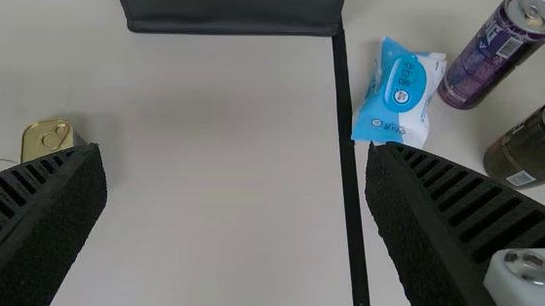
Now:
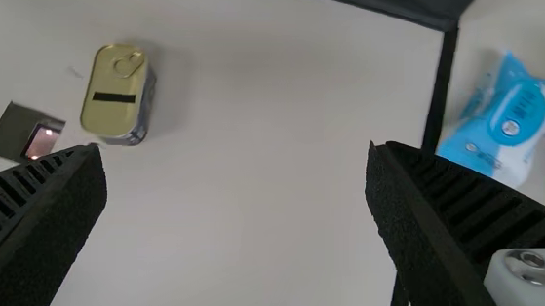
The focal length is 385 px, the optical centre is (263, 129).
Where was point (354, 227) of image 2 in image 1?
[300, 223]
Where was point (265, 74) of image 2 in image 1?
[186, 113]
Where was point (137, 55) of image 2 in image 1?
[62, 126]
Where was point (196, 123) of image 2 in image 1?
[133, 173]
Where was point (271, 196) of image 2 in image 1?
[218, 218]
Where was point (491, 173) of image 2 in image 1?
[401, 139]
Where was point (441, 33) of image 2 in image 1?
[329, 38]
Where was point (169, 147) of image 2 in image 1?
[113, 202]
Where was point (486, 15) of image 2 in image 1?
[361, 14]
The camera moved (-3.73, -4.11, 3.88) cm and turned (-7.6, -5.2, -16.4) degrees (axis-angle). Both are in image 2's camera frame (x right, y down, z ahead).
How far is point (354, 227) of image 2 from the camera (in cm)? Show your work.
Match in image 1: (300, 223)
Lens distortion: small
With the camera's turn undone = (300, 223) rotated by (7.6, 5.2, 16.4) degrees = (313, 183)
Shift in y = 183 - 227 = -44 px
Pixels from centre = 183 - 129 = 54 px
Depth = (focal length * move down - pixels from centre * move ahead) / shift = (385 * (-4.11) - 54 * 3.88) / (-44) = (-1582.35 - 209.52) / (-44) = -1791.87 / (-44) = 40.7 cm
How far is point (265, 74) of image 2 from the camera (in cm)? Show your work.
Match in image 1: (186, 113)
Lens distortion: small
With the camera's turn undone = (186, 113) rotated by (7.6, 5.2, 16.4) degrees = (235, 46)
Shift in x = 235 - 265 = -30 px
Pixels from centre = 235 - 263 = -28 px
Depth = (focal length * move right - pixels from centre * move ahead) / shift = (385 * (-3.73) - (-28) * 3.88) / (-30) = (-1436.05 - (-108.64)) / (-30) = -1327.41 / (-30) = 44.2 cm
